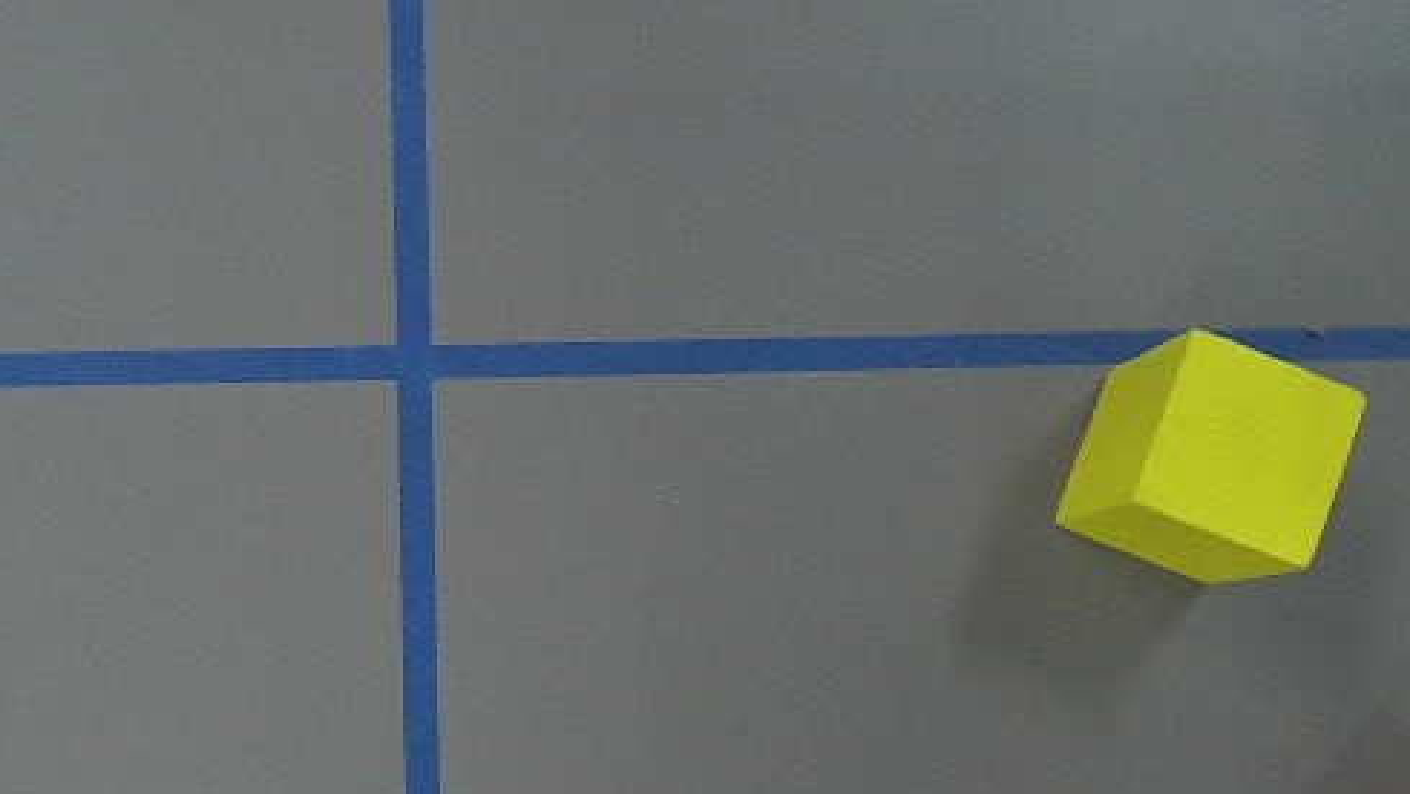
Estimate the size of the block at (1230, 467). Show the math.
True size ≈ 6.6 cm
Opposite edges: (1093, 414), (1329, 505)
Apparent size = √((1329 - 1093)² + (505 - 414)²) = 253 px
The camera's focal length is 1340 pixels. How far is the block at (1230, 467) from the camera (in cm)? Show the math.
Distance = focal length · true size / apparent size = 1340 · 6.6 / 253 = 35.0 cm
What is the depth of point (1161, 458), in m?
0.342
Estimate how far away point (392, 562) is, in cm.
38.5
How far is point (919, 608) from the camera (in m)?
0.388
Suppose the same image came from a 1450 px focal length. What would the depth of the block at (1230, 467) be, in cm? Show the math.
Distance = focal length · true size / apparent size = 1450 · 6.6 / 253 = 37.8 cm
